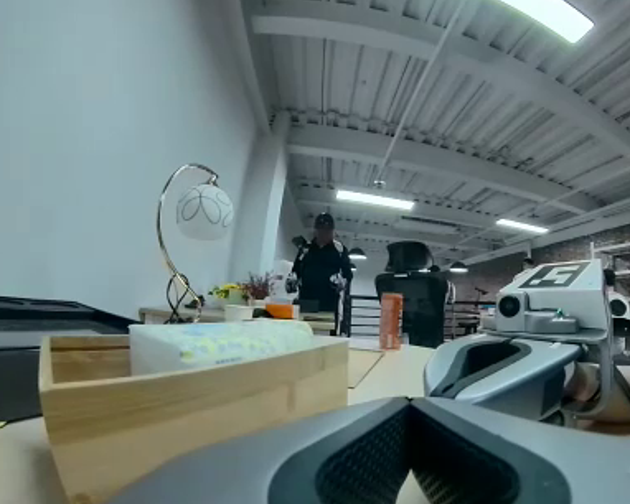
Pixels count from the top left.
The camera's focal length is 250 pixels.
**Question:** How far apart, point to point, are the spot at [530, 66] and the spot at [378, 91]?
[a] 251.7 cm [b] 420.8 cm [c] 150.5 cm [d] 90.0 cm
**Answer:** c

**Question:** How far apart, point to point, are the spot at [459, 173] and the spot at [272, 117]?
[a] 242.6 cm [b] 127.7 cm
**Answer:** a

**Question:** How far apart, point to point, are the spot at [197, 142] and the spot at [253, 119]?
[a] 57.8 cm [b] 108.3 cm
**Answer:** b

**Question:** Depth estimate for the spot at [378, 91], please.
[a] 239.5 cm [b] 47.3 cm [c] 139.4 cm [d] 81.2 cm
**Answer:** a

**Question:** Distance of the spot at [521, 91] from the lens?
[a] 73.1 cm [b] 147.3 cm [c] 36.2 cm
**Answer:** b

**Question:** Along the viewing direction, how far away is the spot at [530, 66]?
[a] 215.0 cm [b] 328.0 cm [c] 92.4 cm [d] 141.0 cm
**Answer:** d

